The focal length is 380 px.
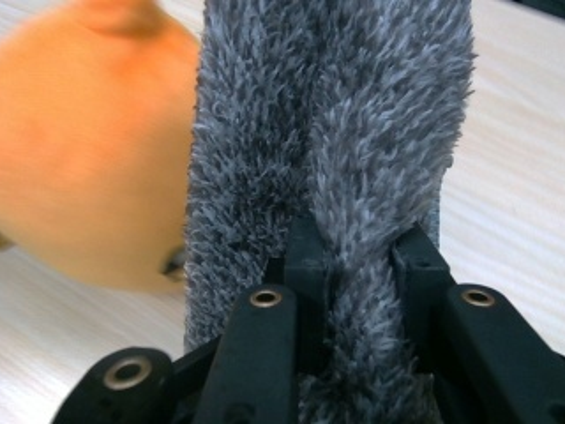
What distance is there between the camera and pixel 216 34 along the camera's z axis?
0.301ft

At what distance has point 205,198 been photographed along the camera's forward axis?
108mm

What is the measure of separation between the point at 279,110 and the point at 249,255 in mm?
40

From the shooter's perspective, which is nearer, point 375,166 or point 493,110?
point 375,166

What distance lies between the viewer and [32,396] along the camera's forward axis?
0.214m

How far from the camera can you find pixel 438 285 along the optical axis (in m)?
0.075

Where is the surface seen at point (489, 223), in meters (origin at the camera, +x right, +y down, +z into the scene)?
(0.139, 0.008, 0.246)

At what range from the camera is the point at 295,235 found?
91 mm

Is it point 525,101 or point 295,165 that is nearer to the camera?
point 295,165

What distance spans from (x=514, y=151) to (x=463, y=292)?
9.90 inches

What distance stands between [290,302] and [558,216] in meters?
0.256

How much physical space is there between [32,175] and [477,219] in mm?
244

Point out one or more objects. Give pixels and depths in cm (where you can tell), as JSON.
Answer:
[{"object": "orange plush", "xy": [67, 151]}, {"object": "grey cloth", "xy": [332, 133], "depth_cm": 8.7}]

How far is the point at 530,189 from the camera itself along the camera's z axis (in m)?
0.255

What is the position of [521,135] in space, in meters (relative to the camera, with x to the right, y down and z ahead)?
(0.183, -0.059, 0.277)

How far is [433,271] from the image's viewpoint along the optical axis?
74 mm

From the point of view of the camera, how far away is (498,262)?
0.765ft

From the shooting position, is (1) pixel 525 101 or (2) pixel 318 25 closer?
(2) pixel 318 25
